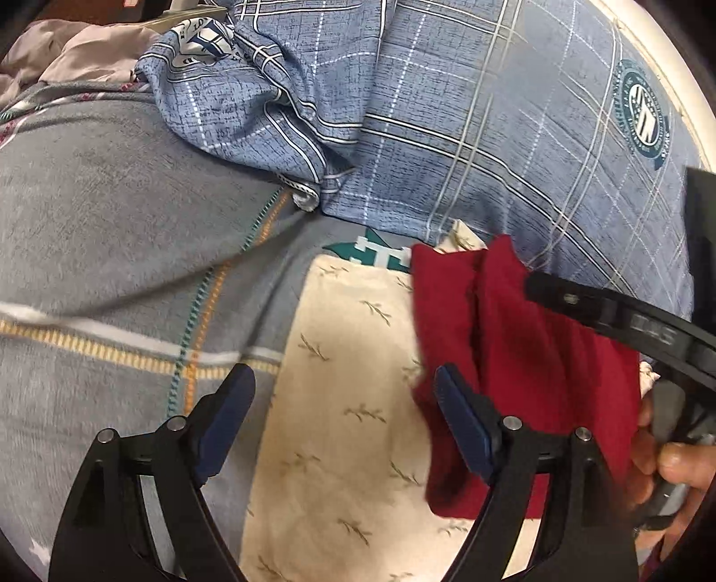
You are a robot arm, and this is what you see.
point <523, 210> or the cream leaf-print cloth at pixel <349, 358> nearer to camera The cream leaf-print cloth at pixel <349, 358>.
Which has more distance from the camera: the dark red garment at pixel <528, 358> or point <390, 79>? Point <390, 79>.
Which lies at a shorter distance from the camera: point <427, 291> or point <463, 444>? Point <463, 444>.
which one is more distant point <369, 177> or point <173, 344> Point <369, 177>.
What's the depth of point <177, 268> in this frame? 12.9 cm.
